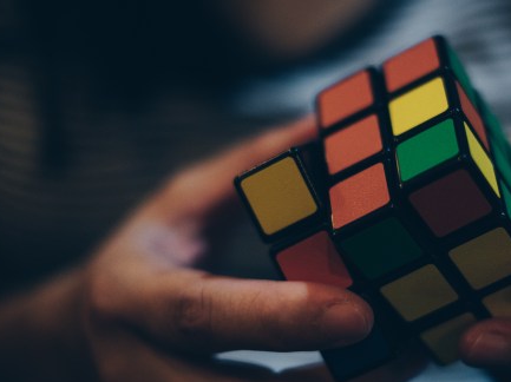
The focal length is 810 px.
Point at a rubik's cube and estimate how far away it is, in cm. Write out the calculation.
Location: (404, 206)
Endpoints: (356, 72), (456, 357)
Size in the image = sqrt((456 - 356)^2 + (357 - 72)^2) = 302 px
Actual size ≈ 7.1 cm
Distance = focal length * actual size / size in the image = 810 * 7.1 / 302 = 19.0 cm
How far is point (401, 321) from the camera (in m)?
0.20
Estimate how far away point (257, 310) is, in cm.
18.5
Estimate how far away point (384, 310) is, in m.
0.20
